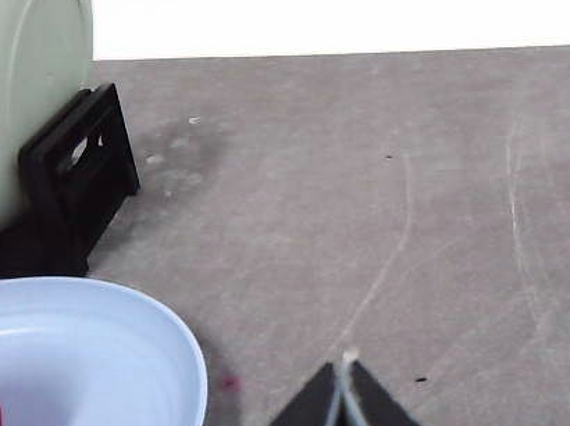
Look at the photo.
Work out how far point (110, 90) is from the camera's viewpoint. 42.7 cm
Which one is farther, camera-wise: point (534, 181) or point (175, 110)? point (175, 110)
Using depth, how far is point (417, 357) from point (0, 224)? 23.5 cm
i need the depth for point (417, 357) 29.1 cm
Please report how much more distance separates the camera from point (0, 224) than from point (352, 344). 5.4 cm
